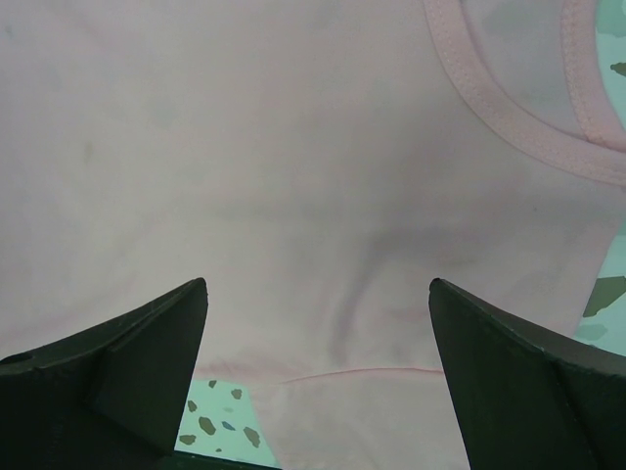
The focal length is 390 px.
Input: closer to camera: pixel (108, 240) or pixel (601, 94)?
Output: pixel (601, 94)
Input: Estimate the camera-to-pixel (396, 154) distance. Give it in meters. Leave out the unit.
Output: 0.194
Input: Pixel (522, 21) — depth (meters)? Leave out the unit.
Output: 0.160
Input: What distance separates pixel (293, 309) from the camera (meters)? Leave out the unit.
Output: 0.246
